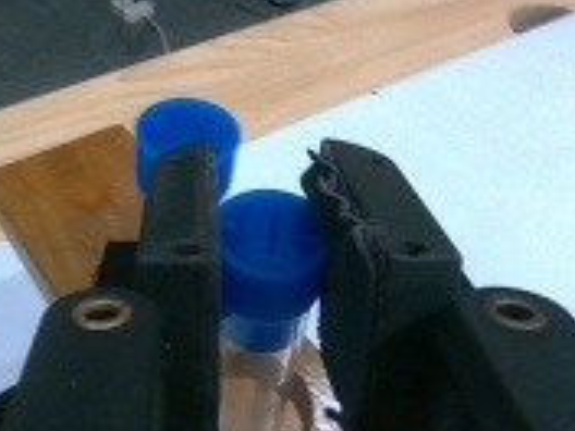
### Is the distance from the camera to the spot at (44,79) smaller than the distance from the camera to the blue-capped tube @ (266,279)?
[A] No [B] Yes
A

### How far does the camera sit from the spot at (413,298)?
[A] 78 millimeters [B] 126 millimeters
A

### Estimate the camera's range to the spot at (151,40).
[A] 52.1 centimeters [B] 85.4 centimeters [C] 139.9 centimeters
C

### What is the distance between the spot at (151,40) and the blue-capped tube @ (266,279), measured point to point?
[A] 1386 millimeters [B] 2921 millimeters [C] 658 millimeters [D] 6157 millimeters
A

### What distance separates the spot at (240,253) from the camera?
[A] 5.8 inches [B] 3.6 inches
B

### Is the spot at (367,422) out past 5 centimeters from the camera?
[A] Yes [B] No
A

